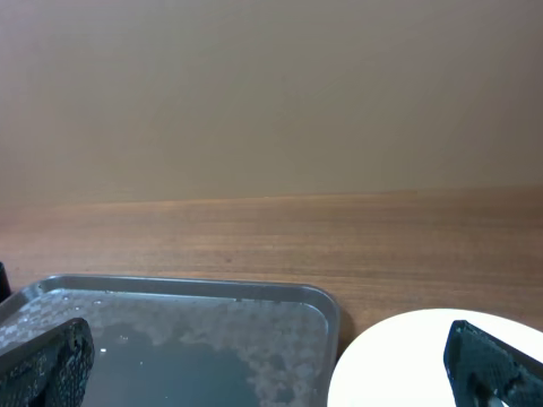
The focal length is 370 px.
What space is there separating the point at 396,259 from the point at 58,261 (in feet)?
1.587

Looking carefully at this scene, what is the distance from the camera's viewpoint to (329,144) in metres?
0.589

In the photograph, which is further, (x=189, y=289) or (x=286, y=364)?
(x=189, y=289)

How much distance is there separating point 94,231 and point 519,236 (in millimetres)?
630

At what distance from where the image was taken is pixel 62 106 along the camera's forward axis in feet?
2.195

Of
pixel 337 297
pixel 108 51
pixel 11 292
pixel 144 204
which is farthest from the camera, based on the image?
pixel 144 204

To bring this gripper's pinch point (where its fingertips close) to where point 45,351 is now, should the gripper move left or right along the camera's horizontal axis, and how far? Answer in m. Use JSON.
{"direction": "left", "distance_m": 0.046}

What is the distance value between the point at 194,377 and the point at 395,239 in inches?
11.44

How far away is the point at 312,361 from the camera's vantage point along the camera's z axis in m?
0.311

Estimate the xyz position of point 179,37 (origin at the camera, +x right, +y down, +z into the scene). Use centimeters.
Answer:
(-14.3, -25.8, 56.6)

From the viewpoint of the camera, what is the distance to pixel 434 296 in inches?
14.30

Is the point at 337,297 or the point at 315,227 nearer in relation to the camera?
the point at 337,297

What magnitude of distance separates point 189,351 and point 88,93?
0.514 m

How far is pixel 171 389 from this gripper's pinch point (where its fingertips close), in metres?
0.257

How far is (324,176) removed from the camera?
0.616m

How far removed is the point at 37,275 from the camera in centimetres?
51.9

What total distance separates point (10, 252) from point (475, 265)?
2.259 feet

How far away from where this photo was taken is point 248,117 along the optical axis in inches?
23.58

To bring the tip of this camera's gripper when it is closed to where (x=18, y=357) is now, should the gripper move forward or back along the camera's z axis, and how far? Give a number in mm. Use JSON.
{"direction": "back", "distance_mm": 26}

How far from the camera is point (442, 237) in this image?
17.88 inches

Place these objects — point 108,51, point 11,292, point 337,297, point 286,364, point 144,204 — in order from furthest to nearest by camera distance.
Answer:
point 144,204 → point 108,51 → point 11,292 → point 337,297 → point 286,364

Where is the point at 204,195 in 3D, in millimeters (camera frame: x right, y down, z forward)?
(-125, -16, 686)

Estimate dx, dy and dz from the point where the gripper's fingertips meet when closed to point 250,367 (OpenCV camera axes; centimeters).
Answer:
(-1.7, 10.7, 22.0)

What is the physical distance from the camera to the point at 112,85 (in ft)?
2.058

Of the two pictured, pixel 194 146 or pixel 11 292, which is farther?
pixel 194 146

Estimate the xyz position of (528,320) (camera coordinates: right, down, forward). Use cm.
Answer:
(22.5, 10.2, 31.9)

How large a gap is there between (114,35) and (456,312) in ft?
2.016
